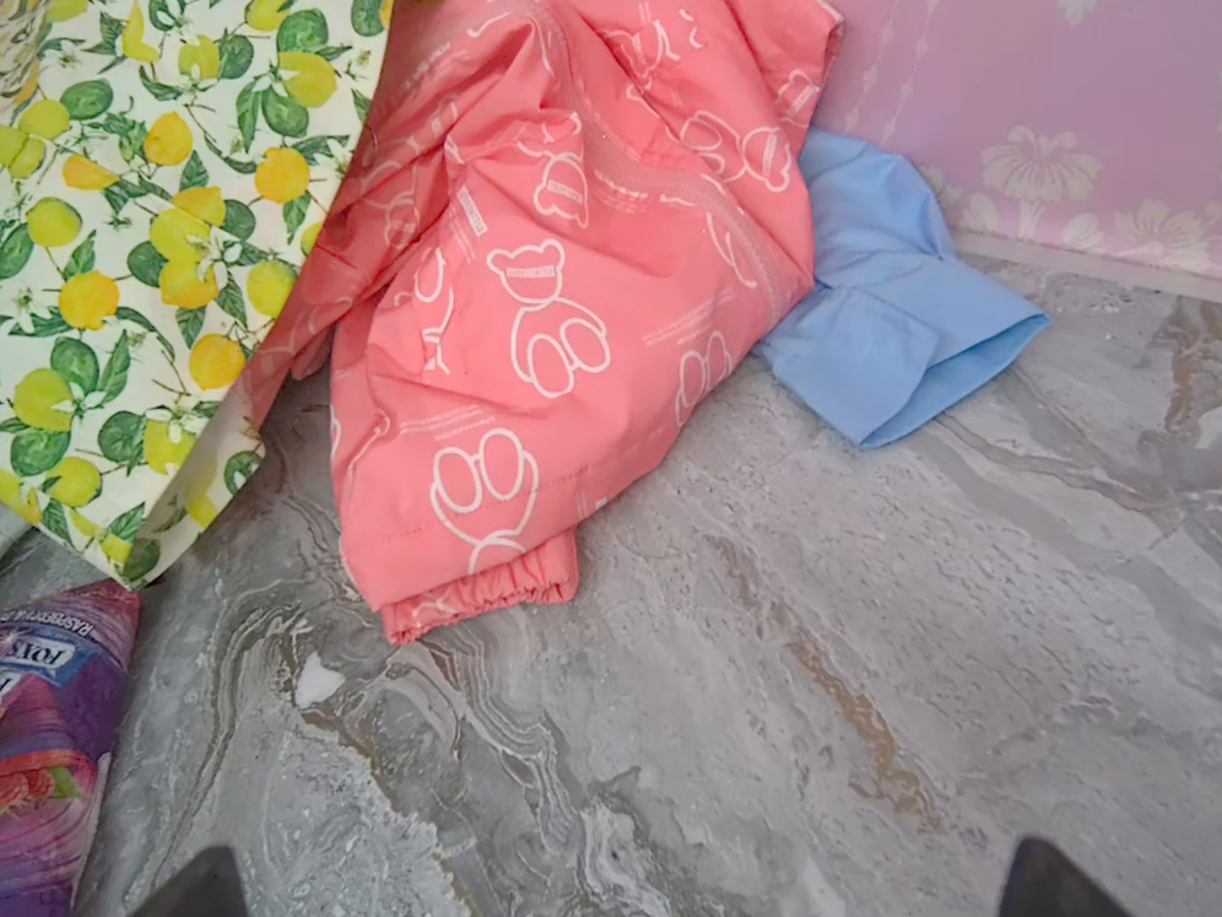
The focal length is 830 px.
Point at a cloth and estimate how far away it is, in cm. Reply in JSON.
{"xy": [899, 330], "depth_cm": 35.1}
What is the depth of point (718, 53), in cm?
39.6
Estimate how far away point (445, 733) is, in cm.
30.0
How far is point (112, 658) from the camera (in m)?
0.329
